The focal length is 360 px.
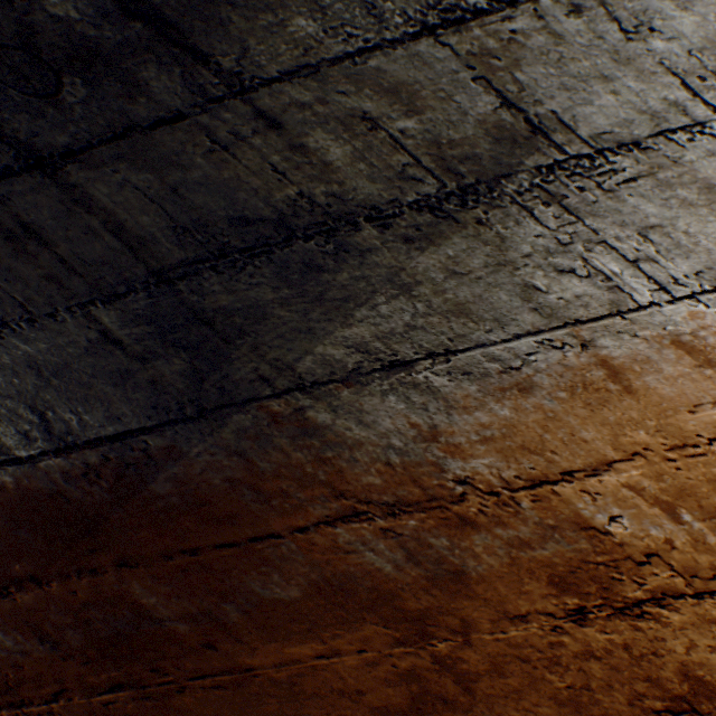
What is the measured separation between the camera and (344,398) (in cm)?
69

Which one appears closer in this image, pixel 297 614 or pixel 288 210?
pixel 288 210

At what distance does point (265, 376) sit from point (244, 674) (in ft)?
2.07

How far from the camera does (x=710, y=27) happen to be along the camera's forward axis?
1.92ft

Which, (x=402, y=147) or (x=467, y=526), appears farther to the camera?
(x=467, y=526)

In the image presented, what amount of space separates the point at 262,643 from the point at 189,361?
0.60m

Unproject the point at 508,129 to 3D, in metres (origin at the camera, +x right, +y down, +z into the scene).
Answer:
(0.26, -0.40, 0.62)

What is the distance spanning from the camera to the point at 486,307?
0.65 m

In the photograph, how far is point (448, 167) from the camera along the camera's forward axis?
2.10 ft

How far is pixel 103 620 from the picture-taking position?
77cm

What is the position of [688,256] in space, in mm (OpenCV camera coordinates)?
(572, -175, 620)

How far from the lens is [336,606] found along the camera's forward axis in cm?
72

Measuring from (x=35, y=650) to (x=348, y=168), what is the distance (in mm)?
1212

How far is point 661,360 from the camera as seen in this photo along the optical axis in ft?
2.09

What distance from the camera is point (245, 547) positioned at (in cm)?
73

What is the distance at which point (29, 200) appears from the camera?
70cm

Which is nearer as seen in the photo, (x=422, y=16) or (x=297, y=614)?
(x=422, y=16)

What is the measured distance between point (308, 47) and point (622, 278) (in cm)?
68

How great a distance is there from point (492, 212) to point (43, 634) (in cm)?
128

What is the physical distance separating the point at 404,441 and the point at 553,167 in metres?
0.56

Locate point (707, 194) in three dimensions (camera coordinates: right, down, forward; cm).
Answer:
(60, -28, 61)
